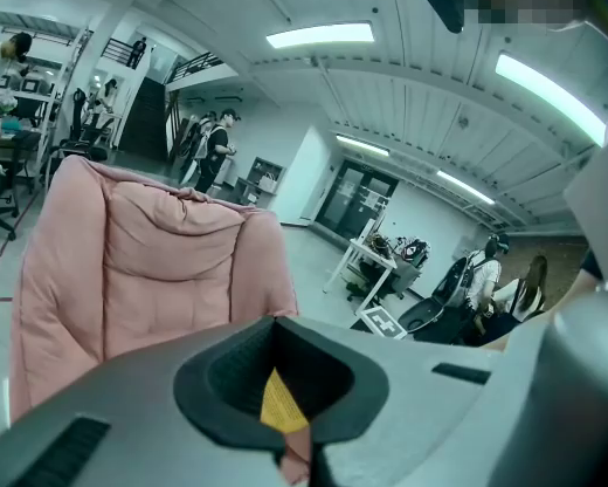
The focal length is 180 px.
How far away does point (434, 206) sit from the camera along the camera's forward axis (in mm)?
4310

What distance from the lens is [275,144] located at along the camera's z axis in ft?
11.50

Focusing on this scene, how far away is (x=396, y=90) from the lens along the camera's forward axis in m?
1.88

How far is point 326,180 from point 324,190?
28.3 centimetres

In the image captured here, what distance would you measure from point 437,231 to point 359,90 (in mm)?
3976

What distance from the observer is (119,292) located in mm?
262

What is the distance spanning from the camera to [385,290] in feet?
8.01

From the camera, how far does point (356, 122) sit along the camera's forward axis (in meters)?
3.33

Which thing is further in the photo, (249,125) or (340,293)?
(249,125)

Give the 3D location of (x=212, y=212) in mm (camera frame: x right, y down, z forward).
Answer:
(-254, -86, 444)

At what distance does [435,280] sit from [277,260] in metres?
5.41

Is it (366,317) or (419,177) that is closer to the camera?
(366,317)

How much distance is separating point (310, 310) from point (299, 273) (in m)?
0.77

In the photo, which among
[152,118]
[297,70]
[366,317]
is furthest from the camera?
[152,118]

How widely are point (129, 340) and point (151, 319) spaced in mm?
75

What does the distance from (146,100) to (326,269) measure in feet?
19.09

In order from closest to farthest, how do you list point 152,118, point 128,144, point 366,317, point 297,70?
point 366,317 < point 297,70 < point 128,144 < point 152,118

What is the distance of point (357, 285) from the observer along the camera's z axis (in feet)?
9.24

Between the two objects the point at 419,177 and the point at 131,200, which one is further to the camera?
the point at 419,177

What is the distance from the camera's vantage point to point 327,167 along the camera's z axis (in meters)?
4.59

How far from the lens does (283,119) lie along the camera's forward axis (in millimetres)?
3380

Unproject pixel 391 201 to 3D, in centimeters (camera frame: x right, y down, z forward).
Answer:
(241.7, -110.7, 466.2)

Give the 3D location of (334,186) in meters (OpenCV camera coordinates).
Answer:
(0.935, -1.654, 5.067)
